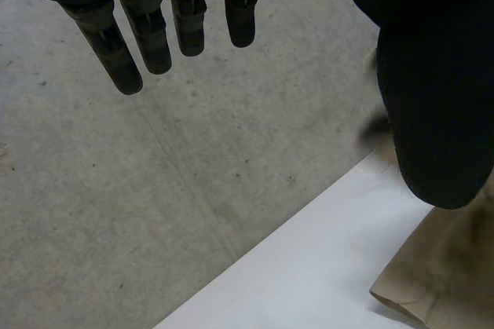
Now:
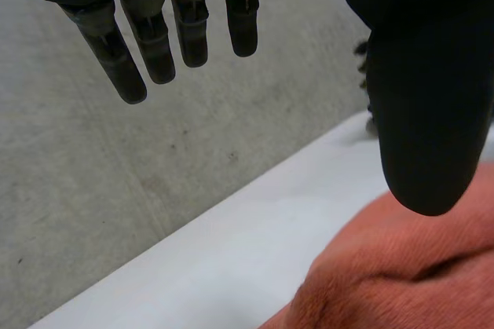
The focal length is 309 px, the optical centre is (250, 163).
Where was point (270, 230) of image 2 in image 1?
[341, 243]
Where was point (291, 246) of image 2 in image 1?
[365, 256]
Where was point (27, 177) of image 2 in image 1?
[121, 213]
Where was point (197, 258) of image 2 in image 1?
[275, 275]
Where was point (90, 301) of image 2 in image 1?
[182, 320]
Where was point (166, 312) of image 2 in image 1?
[257, 323]
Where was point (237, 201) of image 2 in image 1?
[301, 220]
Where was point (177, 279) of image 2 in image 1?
[260, 295]
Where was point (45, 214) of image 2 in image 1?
[138, 244]
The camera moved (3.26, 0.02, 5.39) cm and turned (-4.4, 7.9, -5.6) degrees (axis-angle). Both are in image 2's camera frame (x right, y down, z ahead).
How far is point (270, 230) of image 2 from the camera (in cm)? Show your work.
Same point in image 1: (341, 243)
Lens distortion: small
With the camera's turn undone = (341, 243) rotated by (4.4, -7.9, 5.6) degrees = (288, 222)
Shift in x = 288 − 270 = 18 px
Pixels from centre = 288 − 250 = 38 px
Depth = (focal length × move right − pixels from centre × move ahead) / shift = (309 × 3.26 − 38 × 5.39) / 18 = (1007.34 − 204.82) / 18 = 802.52 / 18 = 44.6 cm
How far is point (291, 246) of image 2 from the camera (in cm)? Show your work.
Same point in image 1: (365, 256)
Lens distortion: small
With the camera's turn undone = (365, 256) rotated by (4.4, -7.9, 5.6) degrees = (309, 236)
Shift in x = 309 − 291 = 18 px
Pixels from centre = 309 − 250 = 59 px
Depth = (focal length × move right − pixels from centre × move ahead) / shift = (309 × 3.26 − 59 × 5.39) / 18 = (1007.34 − 318.01) / 18 = 689.33 / 18 = 38.3 cm
